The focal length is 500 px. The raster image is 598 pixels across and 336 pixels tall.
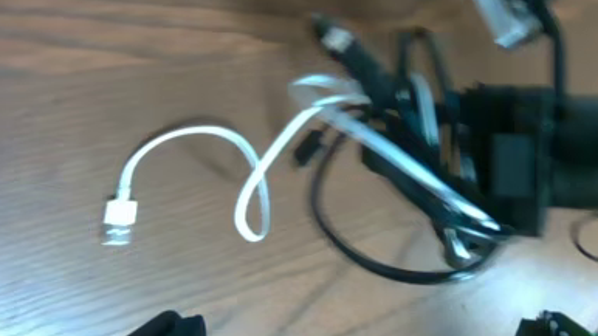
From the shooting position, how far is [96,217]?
12.56 inches

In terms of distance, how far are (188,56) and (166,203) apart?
0.098 m

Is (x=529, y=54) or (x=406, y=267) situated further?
(x=529, y=54)

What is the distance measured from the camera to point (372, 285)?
442 mm

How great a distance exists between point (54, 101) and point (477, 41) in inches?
15.58

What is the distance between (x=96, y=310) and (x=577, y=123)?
0.946ft

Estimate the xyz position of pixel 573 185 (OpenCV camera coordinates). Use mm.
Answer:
(122, 8, 210)

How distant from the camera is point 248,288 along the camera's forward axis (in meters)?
0.376

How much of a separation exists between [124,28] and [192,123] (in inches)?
2.78

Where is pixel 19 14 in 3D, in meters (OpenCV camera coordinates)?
(-0.150, -0.083, 0.292)

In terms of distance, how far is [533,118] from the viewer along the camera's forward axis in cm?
19.9

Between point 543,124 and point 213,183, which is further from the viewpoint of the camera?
point 213,183

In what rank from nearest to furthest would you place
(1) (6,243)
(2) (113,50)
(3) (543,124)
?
1. (3) (543,124)
2. (1) (6,243)
3. (2) (113,50)

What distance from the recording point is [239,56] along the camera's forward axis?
1.194 ft

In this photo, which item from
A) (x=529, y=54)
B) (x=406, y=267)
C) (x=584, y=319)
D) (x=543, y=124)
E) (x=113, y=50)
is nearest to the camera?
(x=543, y=124)

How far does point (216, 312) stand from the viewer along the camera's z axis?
36.4 cm

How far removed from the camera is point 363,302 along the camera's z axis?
43.8 centimetres

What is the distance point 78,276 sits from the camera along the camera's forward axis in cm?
31.5

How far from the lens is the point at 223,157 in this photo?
1.184 feet

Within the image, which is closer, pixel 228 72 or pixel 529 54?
pixel 228 72

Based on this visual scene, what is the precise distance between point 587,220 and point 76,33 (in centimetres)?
65.4

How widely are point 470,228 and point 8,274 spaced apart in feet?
0.814

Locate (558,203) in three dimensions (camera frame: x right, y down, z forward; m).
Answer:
(0.120, 0.017, 0.219)
